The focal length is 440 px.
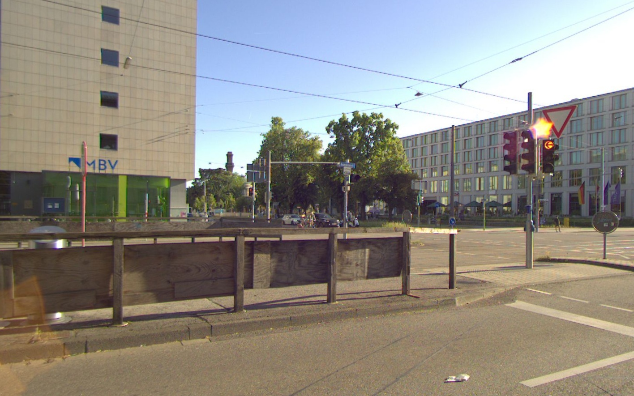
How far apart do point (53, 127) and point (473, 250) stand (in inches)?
1287

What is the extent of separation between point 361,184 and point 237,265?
57174 millimetres

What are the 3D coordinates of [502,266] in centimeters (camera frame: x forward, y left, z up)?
(1080, -462, -163)

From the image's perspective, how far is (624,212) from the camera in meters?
75.1

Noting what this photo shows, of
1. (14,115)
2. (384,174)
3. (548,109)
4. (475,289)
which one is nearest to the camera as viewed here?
(475,289)

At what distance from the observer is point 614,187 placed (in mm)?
70966

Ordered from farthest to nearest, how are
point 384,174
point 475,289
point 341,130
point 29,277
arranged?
1. point 341,130
2. point 384,174
3. point 475,289
4. point 29,277

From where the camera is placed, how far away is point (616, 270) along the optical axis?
10644 millimetres

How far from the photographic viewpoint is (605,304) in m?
6.95

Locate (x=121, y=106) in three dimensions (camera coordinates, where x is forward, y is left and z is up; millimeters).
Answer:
(36883, 16079, 7235)

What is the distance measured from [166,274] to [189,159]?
35.6 meters

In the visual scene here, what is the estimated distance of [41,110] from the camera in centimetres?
3423

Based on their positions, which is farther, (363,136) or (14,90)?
(363,136)

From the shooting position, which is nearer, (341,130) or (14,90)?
(14,90)

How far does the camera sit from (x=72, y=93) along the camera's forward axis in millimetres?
35220

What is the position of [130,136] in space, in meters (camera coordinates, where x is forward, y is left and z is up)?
(37.17, 15.43, 4.87)

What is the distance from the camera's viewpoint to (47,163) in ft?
113

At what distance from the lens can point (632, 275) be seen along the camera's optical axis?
9840mm

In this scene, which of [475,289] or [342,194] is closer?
[475,289]

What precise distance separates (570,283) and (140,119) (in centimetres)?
3593

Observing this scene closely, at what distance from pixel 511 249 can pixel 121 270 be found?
1480 cm

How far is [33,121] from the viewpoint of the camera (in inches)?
1336

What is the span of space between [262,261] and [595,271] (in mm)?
8665
